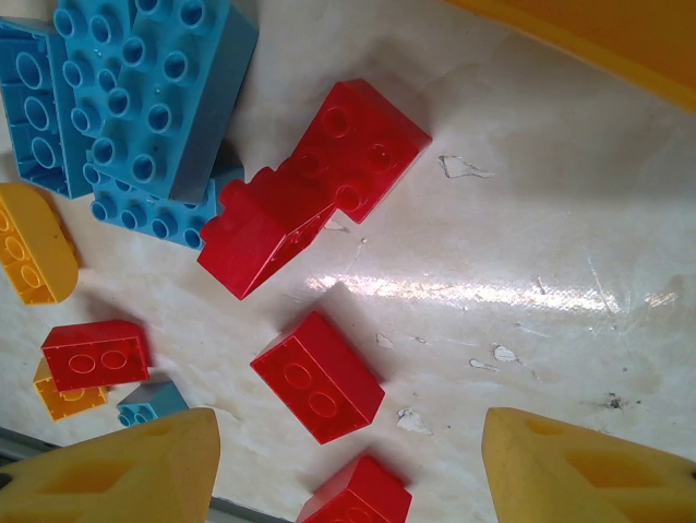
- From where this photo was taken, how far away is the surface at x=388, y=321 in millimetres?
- About 174 millimeters
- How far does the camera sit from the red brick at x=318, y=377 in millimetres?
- About 172 millimeters
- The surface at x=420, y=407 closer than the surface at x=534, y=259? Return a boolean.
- False
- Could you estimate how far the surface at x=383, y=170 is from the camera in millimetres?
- About 125 millimeters
